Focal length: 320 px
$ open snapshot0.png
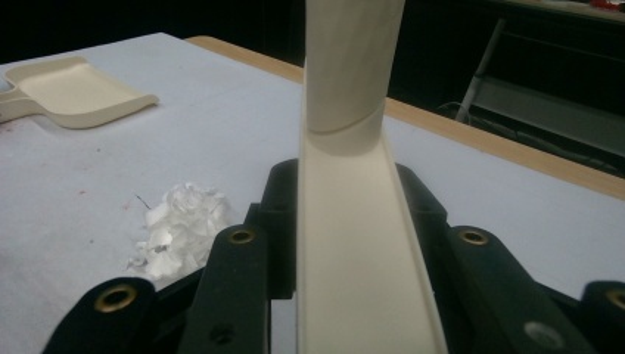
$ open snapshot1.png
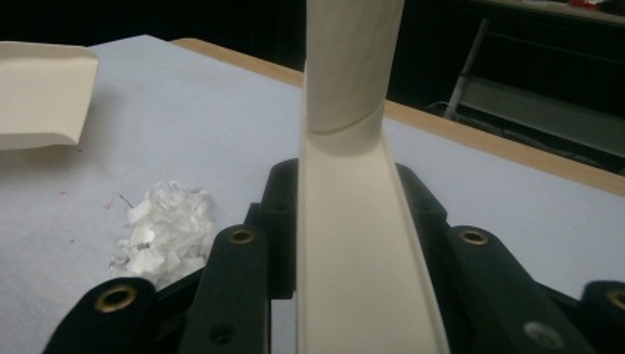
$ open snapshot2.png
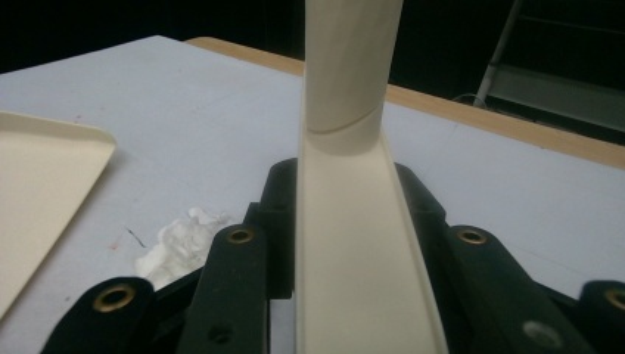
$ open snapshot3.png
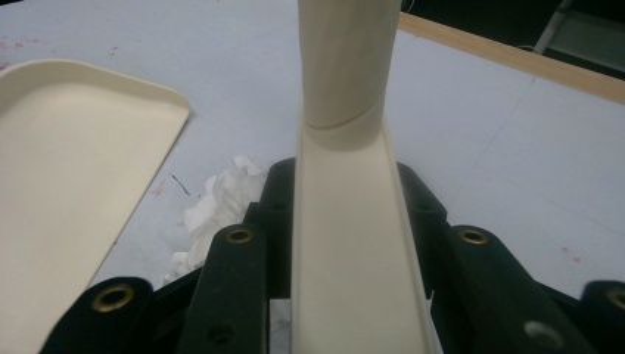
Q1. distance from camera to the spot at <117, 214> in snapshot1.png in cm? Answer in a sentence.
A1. The photo places the spot at <117, 214> in snapshot1.png at a depth of 24.6 cm.

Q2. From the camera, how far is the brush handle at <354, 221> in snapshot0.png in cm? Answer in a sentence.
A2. The photo places the brush handle at <354, 221> in snapshot0.png at a depth of 7.9 cm.

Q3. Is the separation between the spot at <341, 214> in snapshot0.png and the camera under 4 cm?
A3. No.

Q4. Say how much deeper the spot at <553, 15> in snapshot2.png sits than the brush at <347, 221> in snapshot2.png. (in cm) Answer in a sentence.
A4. The spot at <553, 15> in snapshot2.png is farther from the camera than the brush at <347, 221> in snapshot2.png by 113.4 cm.

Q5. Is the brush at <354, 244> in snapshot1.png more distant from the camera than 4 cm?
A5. Yes.

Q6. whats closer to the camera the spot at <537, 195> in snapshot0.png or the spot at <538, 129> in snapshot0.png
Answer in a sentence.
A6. Measured from the camera, the closer of the spot at <537, 195> in snapshot0.png and the spot at <538, 129> in snapshot0.png is the spot at <537, 195> in snapshot0.png.

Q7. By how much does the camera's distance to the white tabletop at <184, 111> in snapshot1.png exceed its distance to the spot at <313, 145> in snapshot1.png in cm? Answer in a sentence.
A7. Compared with the spot at <313, 145> in snapshot1.png, the white tabletop at <184, 111> in snapshot1.png is farther from the lens by 28.4 cm.

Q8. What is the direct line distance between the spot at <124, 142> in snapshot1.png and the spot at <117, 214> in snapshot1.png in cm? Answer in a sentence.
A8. A string stretched from the spot at <124, 142> in snapshot1.png to the spot at <117, 214> in snapshot1.png would measure 10.6 cm.

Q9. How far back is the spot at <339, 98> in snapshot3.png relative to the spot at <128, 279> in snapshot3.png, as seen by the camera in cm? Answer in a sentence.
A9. Along the depth axis, the spot at <339, 98> in snapshot3.png lies beyond the spot at <128, 279> in snapshot3.png by 2.6 cm.

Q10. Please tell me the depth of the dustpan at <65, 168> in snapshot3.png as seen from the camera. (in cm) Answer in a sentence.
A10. The estimated depth of the dustpan at <65, 168> in snapshot3.png from the camera is 19.8 cm.

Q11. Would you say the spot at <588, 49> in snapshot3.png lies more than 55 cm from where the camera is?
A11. Yes.

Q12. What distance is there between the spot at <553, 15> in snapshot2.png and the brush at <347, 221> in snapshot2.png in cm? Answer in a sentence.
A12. The actual distance between the spot at <553, 15> in snapshot2.png and the brush at <347, 221> in snapshot2.png is close to 158.5 cm.

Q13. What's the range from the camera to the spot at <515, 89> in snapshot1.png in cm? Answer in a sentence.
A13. From the lens, the spot at <515, 89> in snapshot1.png is about 143.2 cm away.

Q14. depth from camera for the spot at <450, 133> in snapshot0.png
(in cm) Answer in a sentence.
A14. The spot at <450, 133> in snapshot0.png sits 43.1 cm from the camera.

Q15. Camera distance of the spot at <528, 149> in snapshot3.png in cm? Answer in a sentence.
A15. Measured from the camera, the spot at <528, 149> in snapshot3.png is 22.4 cm away.

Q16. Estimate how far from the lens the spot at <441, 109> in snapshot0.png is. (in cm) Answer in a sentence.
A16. From the lens, the spot at <441, 109> in snapshot0.png is about 168.2 cm away.

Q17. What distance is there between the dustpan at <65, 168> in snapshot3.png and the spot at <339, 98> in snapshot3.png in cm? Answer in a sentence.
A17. Between the dustpan at <65, 168> in snapshot3.png and the spot at <339, 98> in snapshot3.png, the distance is 19.5 cm.

